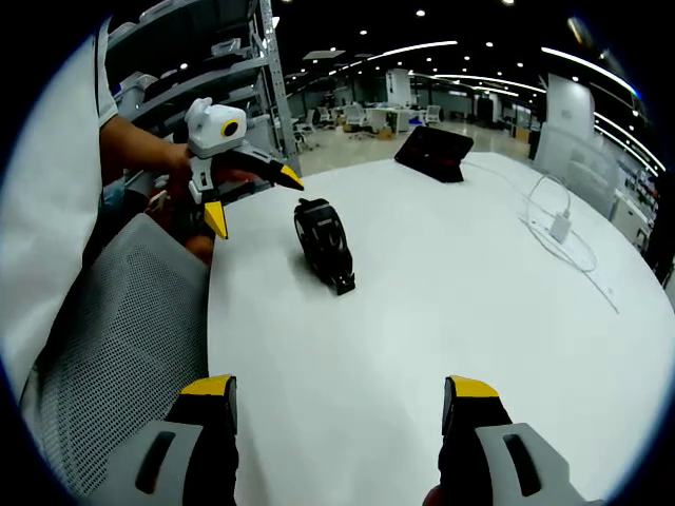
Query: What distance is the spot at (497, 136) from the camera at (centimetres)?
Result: 330.8 centimetres.
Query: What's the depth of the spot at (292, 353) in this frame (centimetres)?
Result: The camera is 20.6 centimetres from the spot at (292, 353).
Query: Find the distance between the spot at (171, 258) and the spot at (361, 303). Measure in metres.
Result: Roughly 0.295 metres in a straight line.
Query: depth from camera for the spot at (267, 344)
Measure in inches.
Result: Estimated at 8.5 inches.
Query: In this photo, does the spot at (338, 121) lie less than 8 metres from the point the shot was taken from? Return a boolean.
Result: true
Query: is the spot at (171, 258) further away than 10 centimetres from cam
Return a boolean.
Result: true
